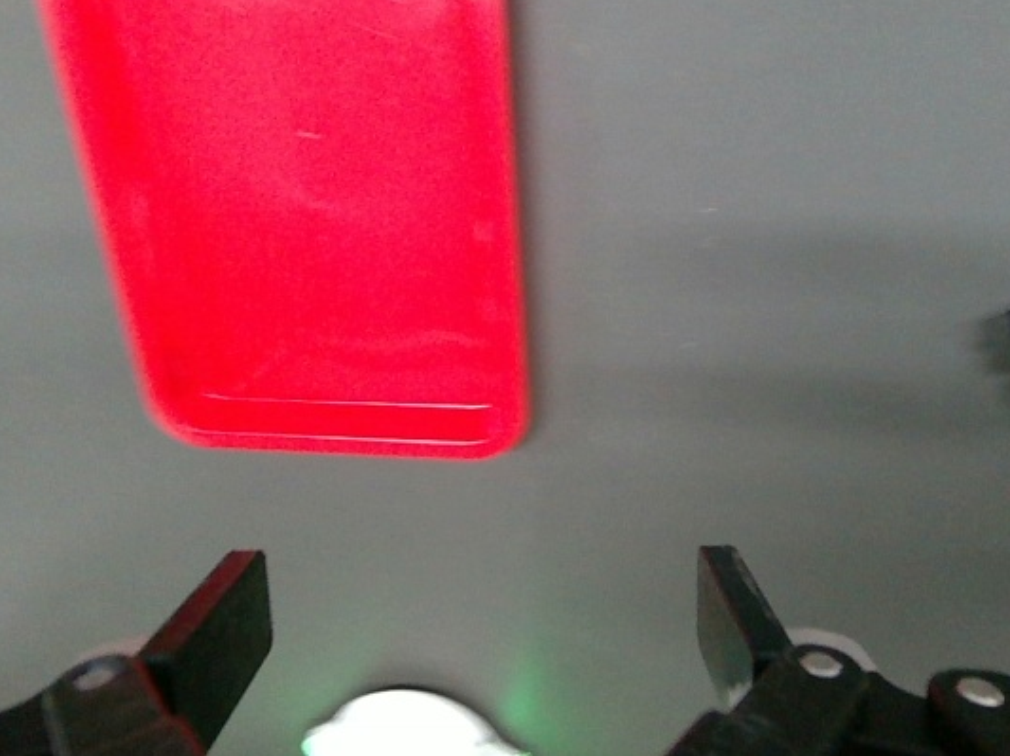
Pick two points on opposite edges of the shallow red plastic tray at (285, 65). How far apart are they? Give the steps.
Real span: about 26.6 cm
Opposite edges: (91, 193), (513, 168)
Span in the image = sqrt((513 - 91)^2 + (193 - 168)^2) = 423 px
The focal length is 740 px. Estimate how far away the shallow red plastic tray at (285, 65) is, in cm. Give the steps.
Distance = focal length * real span / span in the image = 740 * 26.6 / 423 = 46.5 cm
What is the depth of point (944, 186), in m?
0.406
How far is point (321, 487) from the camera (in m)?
0.549
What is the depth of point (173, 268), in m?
0.496
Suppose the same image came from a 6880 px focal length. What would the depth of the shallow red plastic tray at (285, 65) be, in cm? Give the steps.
Distance = focal length * real span / span in the image = 6880 * 26.6 / 423 = 432.6 cm
